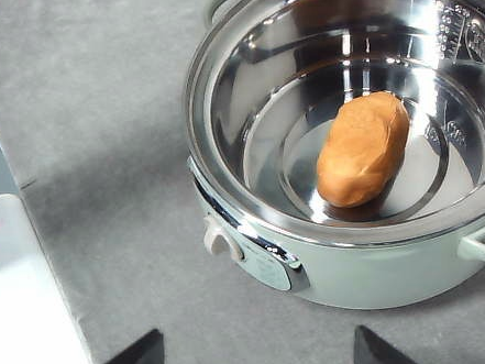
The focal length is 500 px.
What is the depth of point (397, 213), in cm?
38.0
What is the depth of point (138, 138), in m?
0.514
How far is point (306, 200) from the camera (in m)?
0.398
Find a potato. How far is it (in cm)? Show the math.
Pixel: (361, 155)
Opposite edges: (339, 206), (387, 93)
Size in pixels = √((387 - 339)² + (206 - 93)²) = 123 px
True size ≈ 8.8 cm
Distance = focal length · true size / size in pixels = 500 · 8.8 / 123 = 35.8 cm
